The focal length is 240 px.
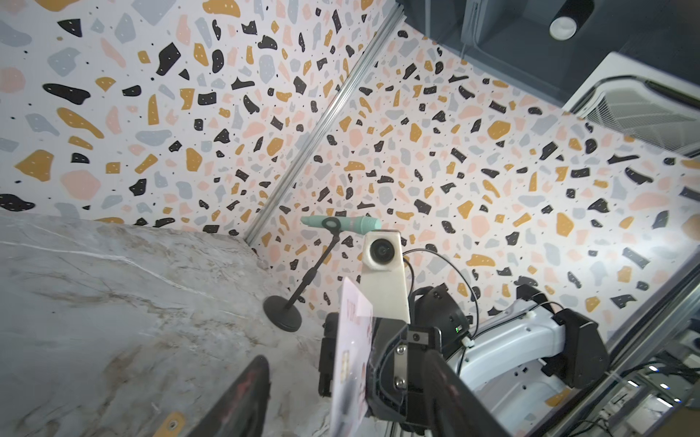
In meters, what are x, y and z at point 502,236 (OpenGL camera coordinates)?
(0.459, -0.018, -0.720)

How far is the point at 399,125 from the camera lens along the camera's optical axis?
83.0cm

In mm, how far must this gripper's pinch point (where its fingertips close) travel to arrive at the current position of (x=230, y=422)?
41

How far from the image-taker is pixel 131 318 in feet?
1.27

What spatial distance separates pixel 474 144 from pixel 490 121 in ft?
0.26

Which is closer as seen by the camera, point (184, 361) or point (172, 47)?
point (184, 361)

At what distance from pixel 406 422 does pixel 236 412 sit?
163mm

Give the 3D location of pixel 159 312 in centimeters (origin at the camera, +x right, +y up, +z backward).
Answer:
(-32.3, -13.3, -42.9)

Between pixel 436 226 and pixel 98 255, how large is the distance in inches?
31.60

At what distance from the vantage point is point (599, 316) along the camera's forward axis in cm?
62.1

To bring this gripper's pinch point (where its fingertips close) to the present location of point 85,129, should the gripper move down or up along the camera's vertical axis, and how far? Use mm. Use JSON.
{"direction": "up", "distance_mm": 216}

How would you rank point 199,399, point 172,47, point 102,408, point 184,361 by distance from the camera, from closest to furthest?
point 102,408 < point 199,399 < point 184,361 < point 172,47

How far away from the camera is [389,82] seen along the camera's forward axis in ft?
2.77

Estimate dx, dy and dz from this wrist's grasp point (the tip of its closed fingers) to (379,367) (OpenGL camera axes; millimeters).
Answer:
(23, -31, -63)

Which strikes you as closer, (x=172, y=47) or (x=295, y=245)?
(x=172, y=47)

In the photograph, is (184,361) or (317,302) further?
(317,302)

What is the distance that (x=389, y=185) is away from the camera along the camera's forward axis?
0.83m

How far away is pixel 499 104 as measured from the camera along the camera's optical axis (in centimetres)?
75.8

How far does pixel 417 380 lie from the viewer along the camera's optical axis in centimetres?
20.2

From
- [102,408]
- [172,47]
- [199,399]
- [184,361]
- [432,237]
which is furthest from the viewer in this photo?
[432,237]

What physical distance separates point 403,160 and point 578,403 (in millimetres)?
719

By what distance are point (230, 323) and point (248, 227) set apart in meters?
0.46

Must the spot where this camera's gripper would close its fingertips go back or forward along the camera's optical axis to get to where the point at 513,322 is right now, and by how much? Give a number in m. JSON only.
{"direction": "forward", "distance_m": 0.239}

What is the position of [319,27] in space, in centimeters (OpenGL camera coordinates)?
(-6.7, 49.7, -64.8)

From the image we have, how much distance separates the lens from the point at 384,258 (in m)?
0.23

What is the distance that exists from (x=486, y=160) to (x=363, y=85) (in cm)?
47.8

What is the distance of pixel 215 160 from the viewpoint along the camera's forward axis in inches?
25.96
